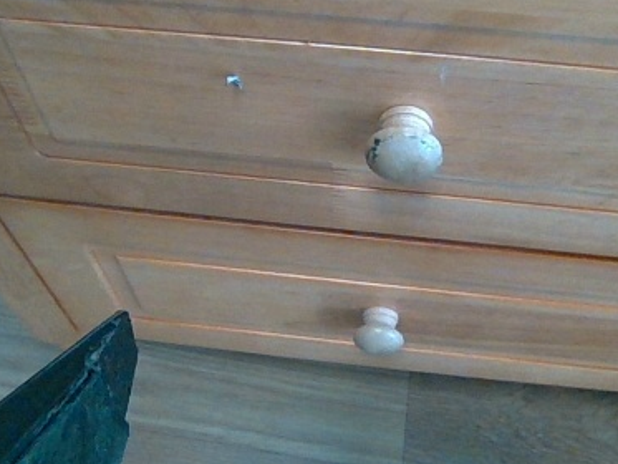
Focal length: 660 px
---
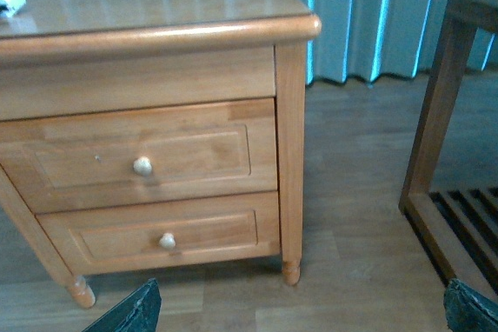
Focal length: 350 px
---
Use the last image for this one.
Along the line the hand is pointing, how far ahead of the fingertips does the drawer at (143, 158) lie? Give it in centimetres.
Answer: 36.2
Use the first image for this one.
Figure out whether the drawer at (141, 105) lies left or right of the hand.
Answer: left
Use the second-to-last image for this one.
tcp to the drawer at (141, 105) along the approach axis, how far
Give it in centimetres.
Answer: 13.8
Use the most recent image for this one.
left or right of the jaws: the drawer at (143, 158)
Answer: left
